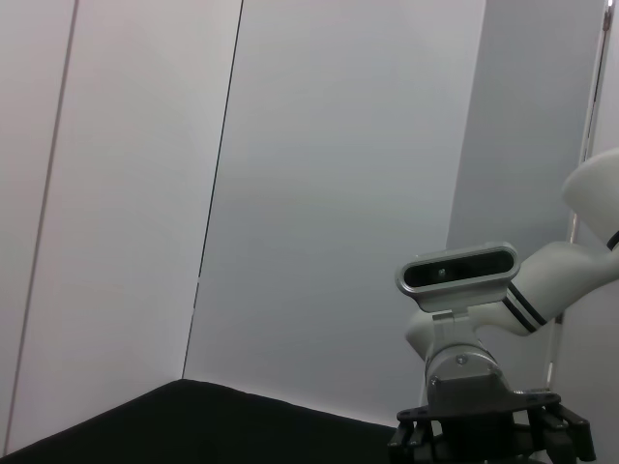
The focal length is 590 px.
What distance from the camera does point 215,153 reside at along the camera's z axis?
98.7 cm

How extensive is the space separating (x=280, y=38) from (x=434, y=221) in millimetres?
399

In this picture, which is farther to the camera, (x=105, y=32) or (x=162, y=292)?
(x=162, y=292)

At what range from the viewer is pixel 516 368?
36.16 inches

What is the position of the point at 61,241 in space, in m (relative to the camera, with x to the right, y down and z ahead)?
(-0.255, 0.007, 0.627)

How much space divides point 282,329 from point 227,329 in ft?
0.302

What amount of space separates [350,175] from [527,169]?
277 mm

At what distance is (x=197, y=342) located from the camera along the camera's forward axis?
97.7 cm

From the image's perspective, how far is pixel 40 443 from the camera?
2.052ft

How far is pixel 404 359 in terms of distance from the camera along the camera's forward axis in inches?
36.68

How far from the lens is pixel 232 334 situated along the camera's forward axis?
96.9 cm

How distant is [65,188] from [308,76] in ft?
1.605

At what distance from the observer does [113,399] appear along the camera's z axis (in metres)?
0.774

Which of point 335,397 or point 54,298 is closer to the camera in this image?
point 54,298

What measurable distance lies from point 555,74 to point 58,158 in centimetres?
74.8

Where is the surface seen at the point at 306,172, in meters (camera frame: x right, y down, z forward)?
(0.005, -0.102, 0.968)

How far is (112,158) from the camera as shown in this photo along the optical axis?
696 millimetres

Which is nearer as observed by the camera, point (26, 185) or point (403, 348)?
point (26, 185)

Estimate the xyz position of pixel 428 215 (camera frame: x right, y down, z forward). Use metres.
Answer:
(0.201, -0.031, 0.941)

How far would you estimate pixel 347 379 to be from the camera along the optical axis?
94.0 cm

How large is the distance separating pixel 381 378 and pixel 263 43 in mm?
585
